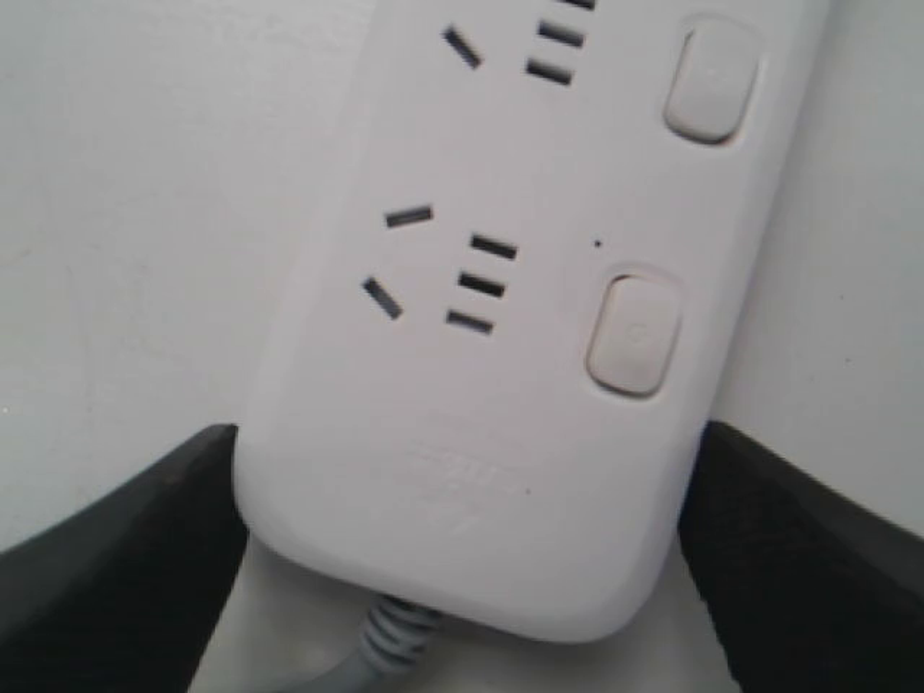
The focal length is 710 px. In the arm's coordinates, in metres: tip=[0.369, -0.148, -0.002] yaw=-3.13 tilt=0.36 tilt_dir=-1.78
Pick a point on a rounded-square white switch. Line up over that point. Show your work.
Rounded-square white switch: at (640, 316)
Spot straight below the gripper: (469, 503)
Error right in the picture ~ 0.026 m
Error up in the picture ~ 0.032 m
Picture right, in the arm's axes = (cos(yaw), sin(yaw)) = (cos(-3.13), sin(-3.13)) = (-1.000, -0.012)
Picture up, in the arm's axes = (-sin(yaw), cos(yaw)) = (0.012, -1.000)
Move = error right * picture right + error up * picture up = 0.026 * (-1.000, -0.012) + 0.032 * (0.012, -1.000) = (-0.026, -0.032) m
New position = tip + move = (0.369, -0.148) + (-0.026, -0.032) = (0.343, -0.180) m
Distance to move = sqrt((-0.026)**2 + (-0.032)**2) = 0.041 m
Lined up before the move (within 0.02 m)? 0.041 >= 0.02, so no
